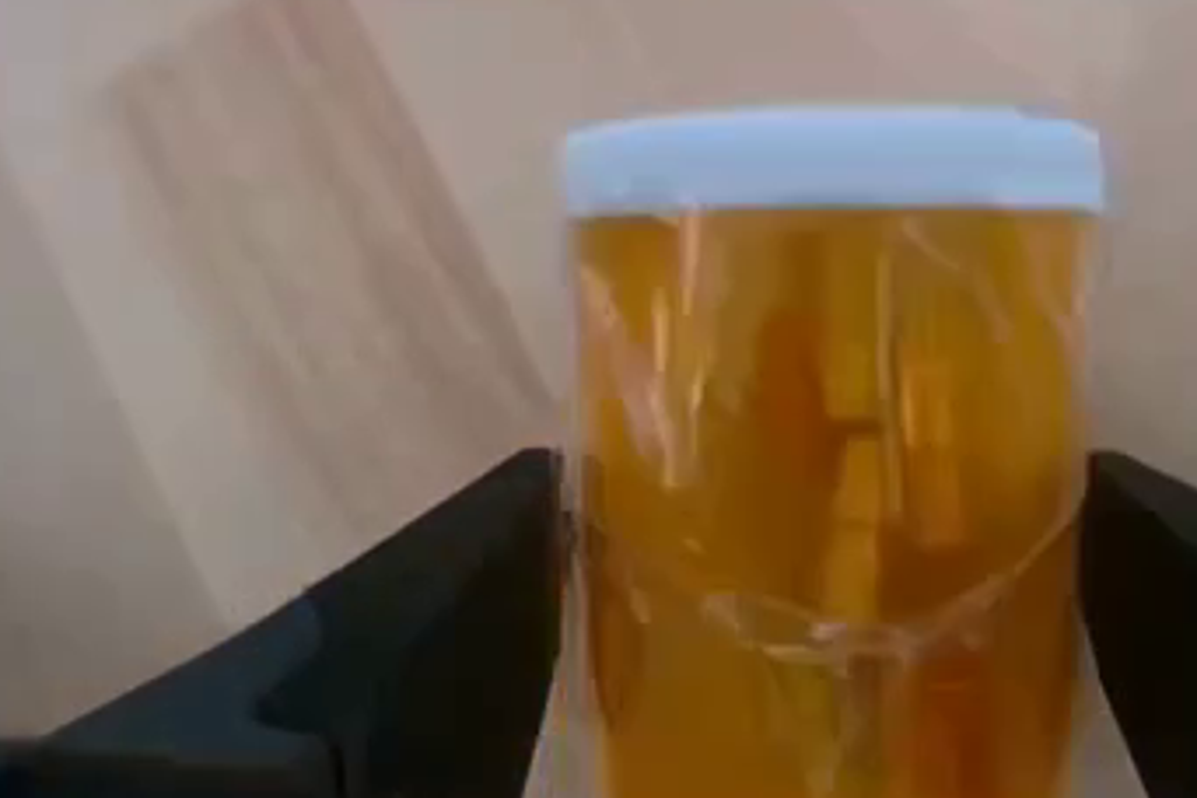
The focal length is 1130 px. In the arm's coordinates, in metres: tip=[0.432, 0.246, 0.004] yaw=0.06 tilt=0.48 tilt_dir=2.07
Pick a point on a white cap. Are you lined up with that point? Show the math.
White cap: pixel (834, 162)
Going straight down, the gripper lands at: (839, 491)
Error right in the picture ≈ 0.002 m
Error up in the picture ≈ 0.028 m
Picture right, in the arm's axes = (cos(yaw), sin(yaw)) = (cos(0.06), sin(0.06)) = (0.998, 0.060)
Picture up, in the arm's axes = (-sin(yaw), cos(yaw)) = (-0.060, 0.998)
Move = error right * picture right + error up * picture up = 0.002 * (0.998, 0.060) + 0.028 * (-0.060, 0.998) = (0.000, 0.028) m
Goal = tip + move = (0.432, 0.246) + (0.000, 0.028) = (0.432, 0.274) m
Length of the move = sqrt(0.000^2 + 0.028^2) = 0.028 m
Lined up (within 0.02 m)? 0.028 >= 0.02, so no
